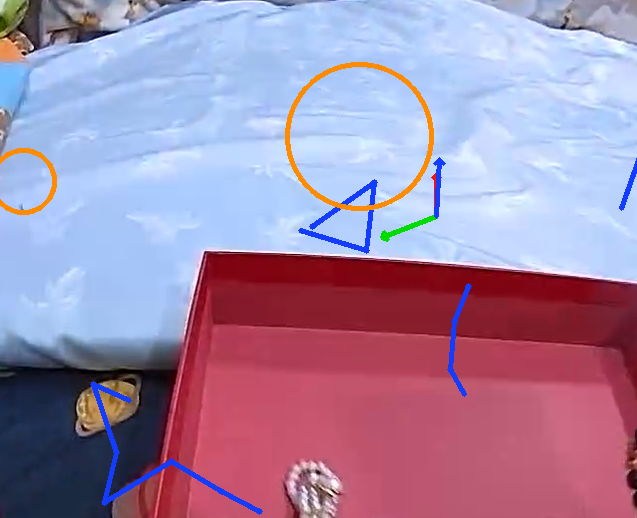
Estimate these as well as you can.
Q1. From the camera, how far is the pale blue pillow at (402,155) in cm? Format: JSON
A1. {"estimate_cm": 52.3}

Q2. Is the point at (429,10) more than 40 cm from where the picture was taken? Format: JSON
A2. {"estimate": true}

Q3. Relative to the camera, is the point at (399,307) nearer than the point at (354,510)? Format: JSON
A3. {"estimate": false}

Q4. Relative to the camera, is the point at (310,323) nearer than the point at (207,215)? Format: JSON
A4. {"estimate": true}

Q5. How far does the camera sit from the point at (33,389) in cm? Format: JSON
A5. {"estimate_cm": 31.6}

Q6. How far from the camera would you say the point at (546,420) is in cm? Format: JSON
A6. {"estimate_cm": 28.1}

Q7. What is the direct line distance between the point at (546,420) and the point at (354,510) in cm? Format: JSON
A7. {"estimate_cm": 11.1}

